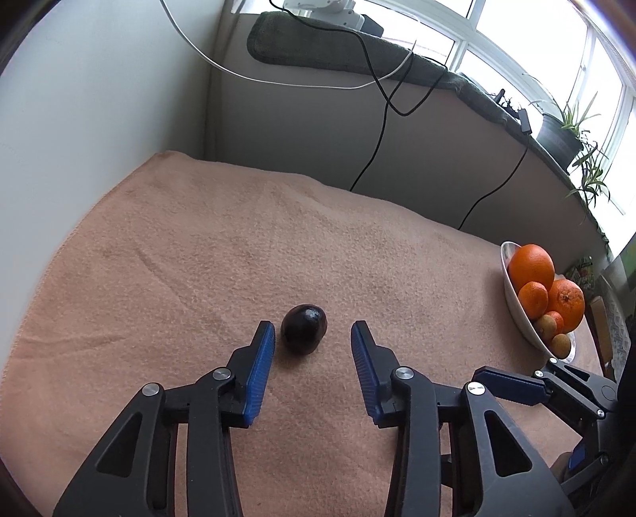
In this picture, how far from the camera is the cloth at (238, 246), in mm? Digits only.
167

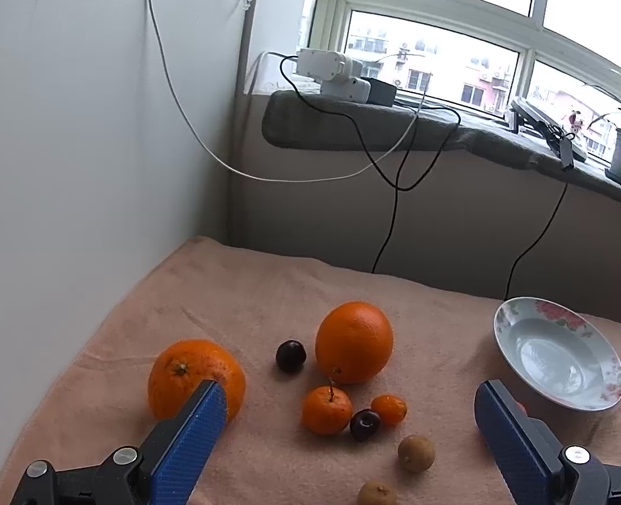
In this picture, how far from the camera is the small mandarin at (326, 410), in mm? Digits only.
229

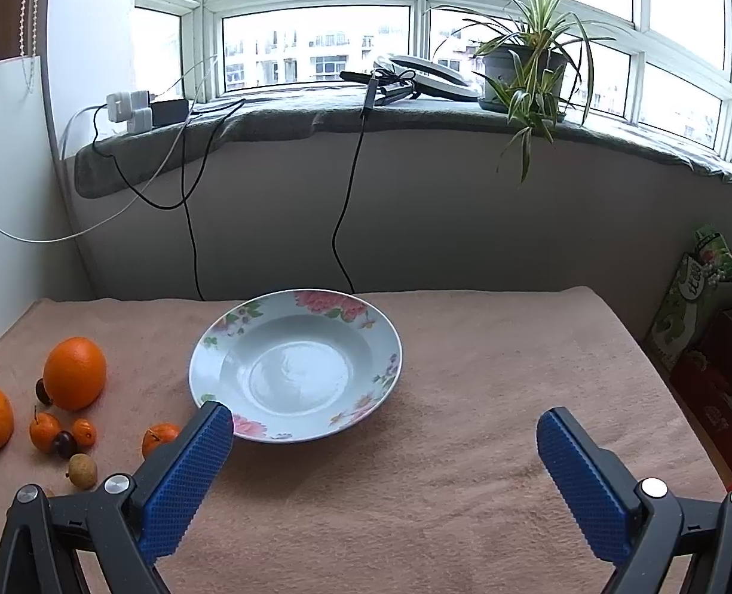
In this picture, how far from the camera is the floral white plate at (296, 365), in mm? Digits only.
323

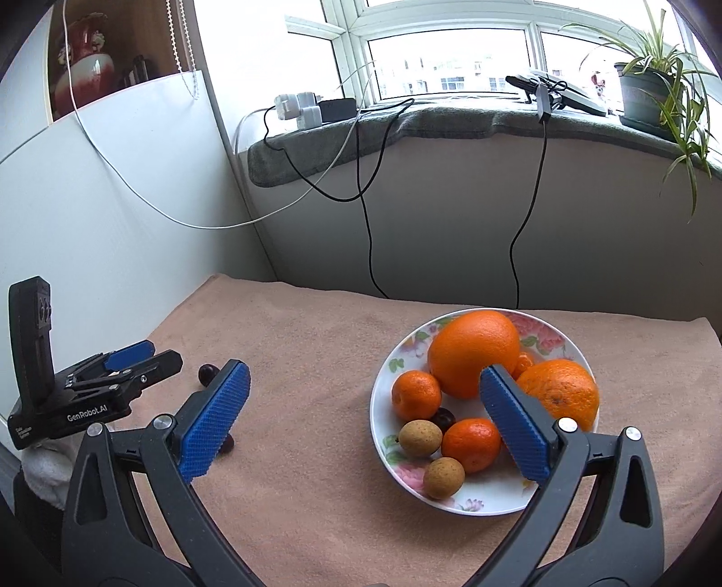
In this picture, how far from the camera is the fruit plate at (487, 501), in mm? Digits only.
118

